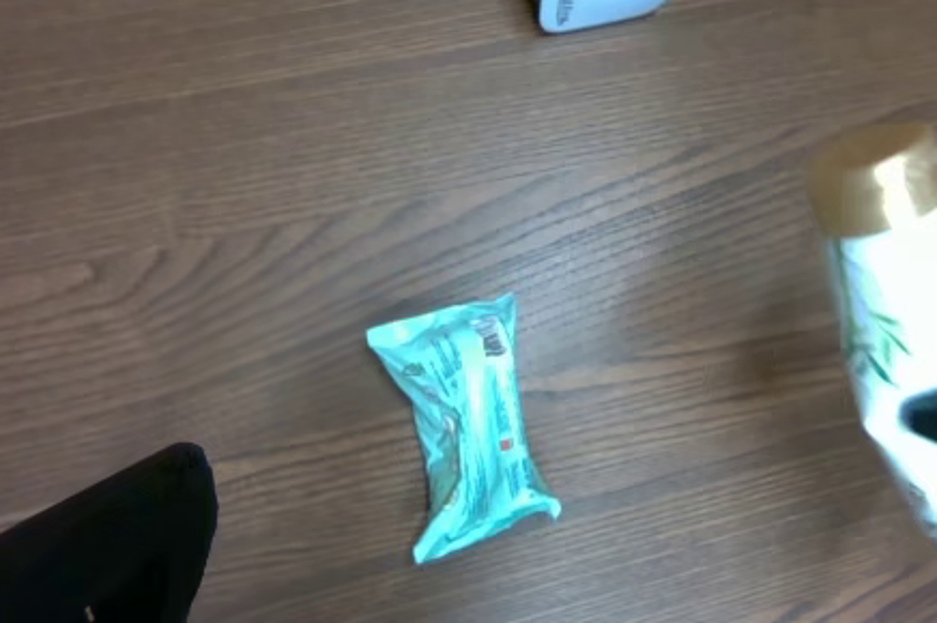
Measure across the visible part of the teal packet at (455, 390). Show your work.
Actual size ≈ 12.1 cm
Edge pixels: (438, 312), (488, 536)
Size in pixels = √((488 − 438)² + (536 − 312)²) = 230 px
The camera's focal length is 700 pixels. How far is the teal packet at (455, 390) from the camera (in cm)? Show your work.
Distance = focal length × actual size ÷ size in pixels = 700 × 12.1 ÷ 230 = 36.8 cm
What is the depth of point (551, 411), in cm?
40.8
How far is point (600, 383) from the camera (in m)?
0.416
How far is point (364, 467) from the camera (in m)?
0.388
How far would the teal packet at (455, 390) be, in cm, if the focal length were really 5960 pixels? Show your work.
Distance = focal length × actual size ÷ size in pixels = 5960 × 12.1 ÷ 230 = 313.5 cm
